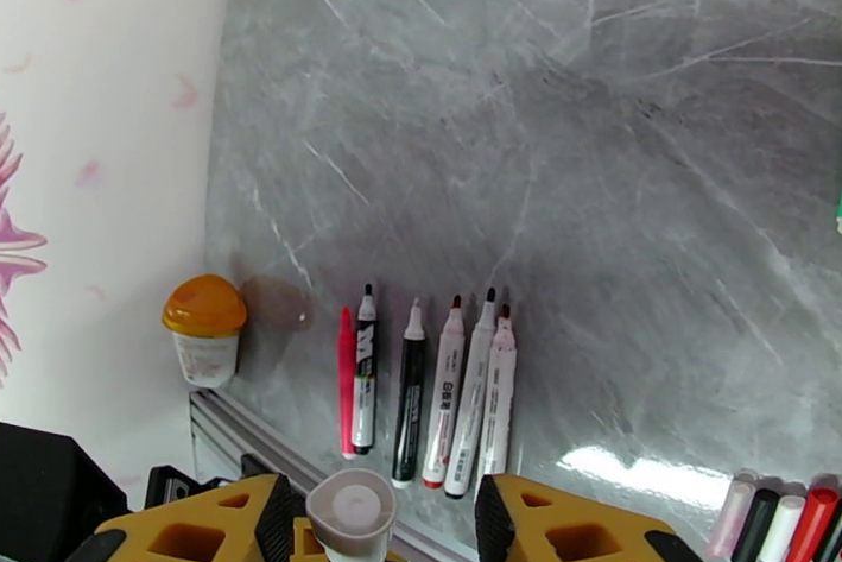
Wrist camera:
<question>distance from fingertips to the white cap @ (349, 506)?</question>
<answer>10 mm</answer>
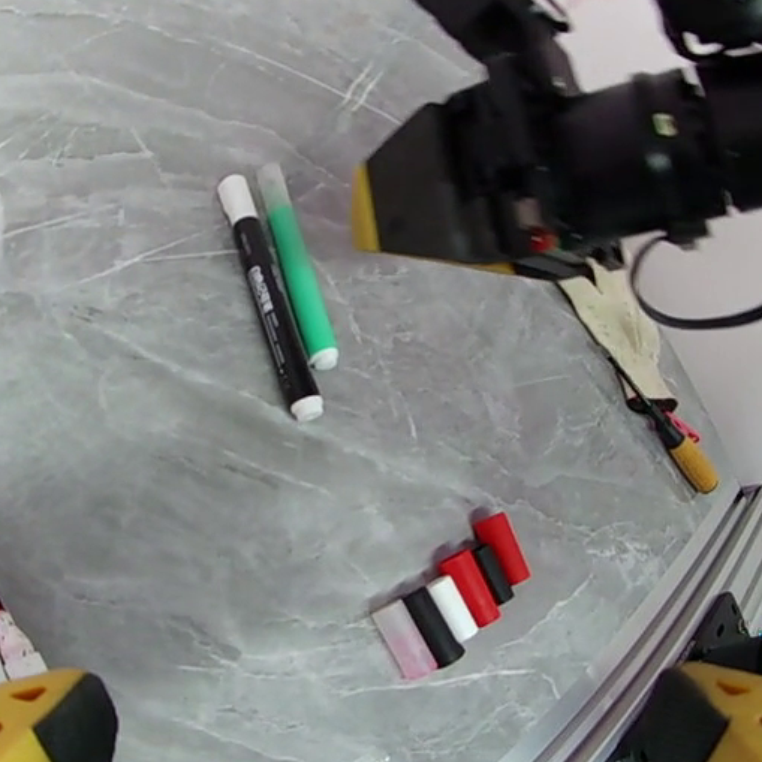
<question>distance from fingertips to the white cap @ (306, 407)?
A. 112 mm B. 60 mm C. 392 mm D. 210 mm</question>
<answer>D</answer>
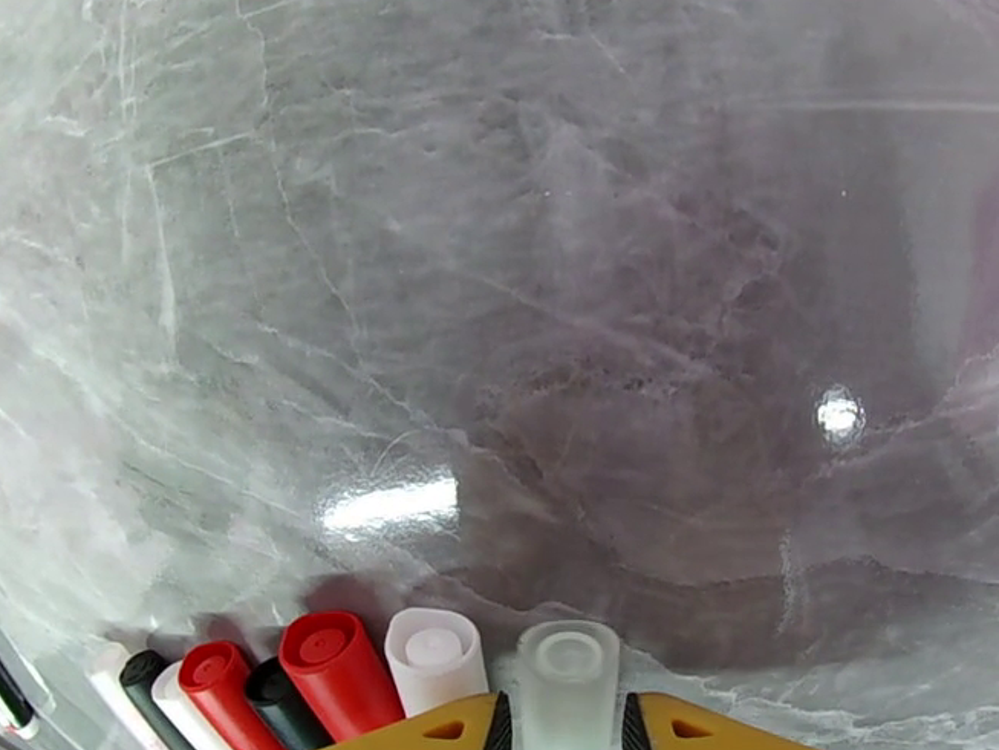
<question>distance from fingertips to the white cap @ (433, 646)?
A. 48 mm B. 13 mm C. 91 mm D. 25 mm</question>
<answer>D</answer>
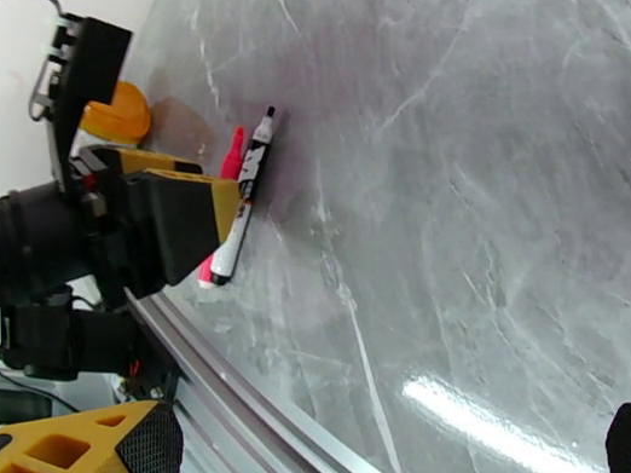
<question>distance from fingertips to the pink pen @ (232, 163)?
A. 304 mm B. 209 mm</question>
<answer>A</answer>
